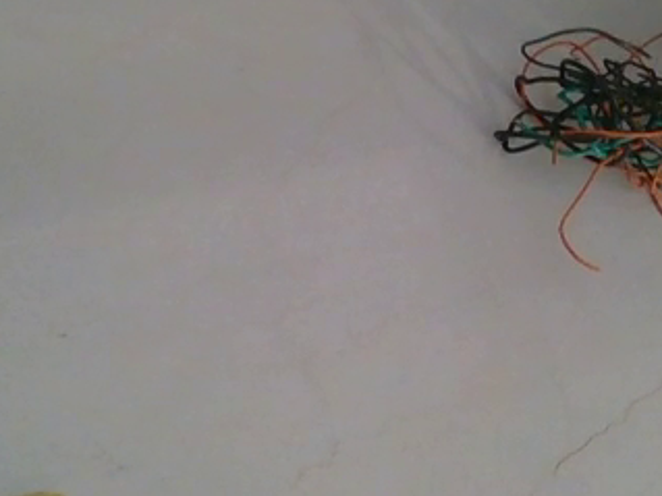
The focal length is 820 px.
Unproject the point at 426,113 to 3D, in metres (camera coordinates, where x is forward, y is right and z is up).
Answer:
(0.397, 0.047, 0.066)

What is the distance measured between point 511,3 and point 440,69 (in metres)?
0.068

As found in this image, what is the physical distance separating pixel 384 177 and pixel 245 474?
0.146m

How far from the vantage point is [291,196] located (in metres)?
0.360

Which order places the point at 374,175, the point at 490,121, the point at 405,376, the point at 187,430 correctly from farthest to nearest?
the point at 490,121, the point at 374,175, the point at 405,376, the point at 187,430

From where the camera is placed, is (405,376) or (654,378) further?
(654,378)

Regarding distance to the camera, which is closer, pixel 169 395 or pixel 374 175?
pixel 169 395

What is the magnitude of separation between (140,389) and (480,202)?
7.13 inches

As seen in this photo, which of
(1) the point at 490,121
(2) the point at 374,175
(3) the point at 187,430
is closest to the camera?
(3) the point at 187,430

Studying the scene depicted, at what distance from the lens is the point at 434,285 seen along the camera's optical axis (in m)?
0.372

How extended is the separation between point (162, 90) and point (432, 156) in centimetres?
12.9

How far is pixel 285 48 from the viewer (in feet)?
1.244

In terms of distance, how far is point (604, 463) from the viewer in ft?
1.234

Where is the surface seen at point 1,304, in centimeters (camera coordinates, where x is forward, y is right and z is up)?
(30.7, -12.1, -2.0)

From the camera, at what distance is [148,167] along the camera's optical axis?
34.1 centimetres

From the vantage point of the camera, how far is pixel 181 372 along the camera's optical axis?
323 mm

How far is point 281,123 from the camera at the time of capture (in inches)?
14.49

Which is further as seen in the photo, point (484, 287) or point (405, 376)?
point (484, 287)

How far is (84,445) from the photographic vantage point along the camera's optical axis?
0.304m

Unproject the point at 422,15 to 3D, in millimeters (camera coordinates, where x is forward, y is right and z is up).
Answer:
(413, 47, 119)

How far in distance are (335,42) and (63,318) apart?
0.587 feet

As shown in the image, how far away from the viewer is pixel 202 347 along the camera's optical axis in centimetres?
32.8

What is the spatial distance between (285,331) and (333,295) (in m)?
0.027
